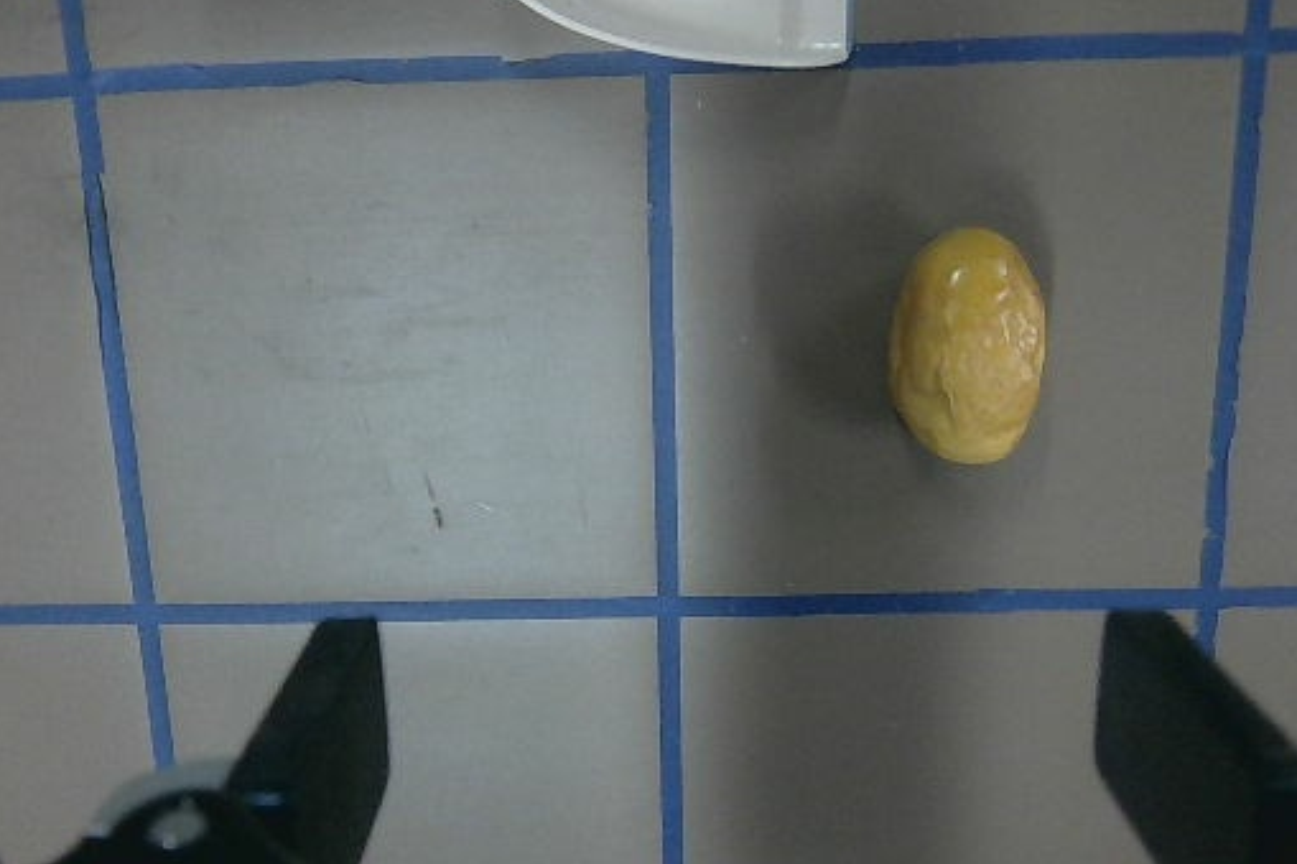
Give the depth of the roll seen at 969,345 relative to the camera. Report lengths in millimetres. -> 436
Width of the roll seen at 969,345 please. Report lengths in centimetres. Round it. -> 6
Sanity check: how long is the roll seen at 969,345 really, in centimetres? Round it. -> 9
